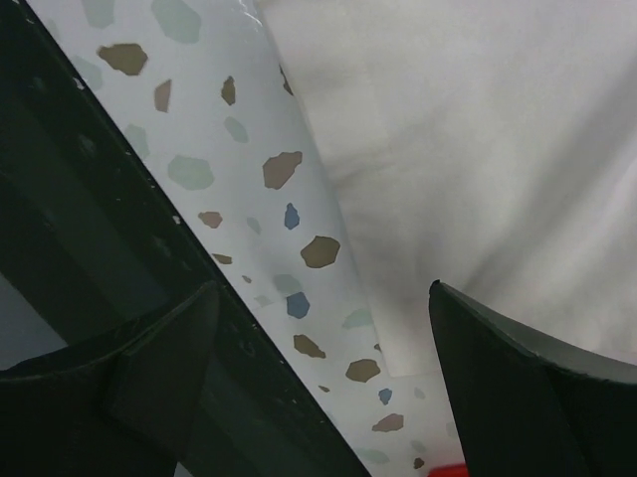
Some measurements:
1. Looking at the image, is the white cloth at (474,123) situated on the gripper's left or right?
right
2. How far is the white cloth beyond where the jaws currently end, along the gripper axis? No need to be exact.
4 centimeters
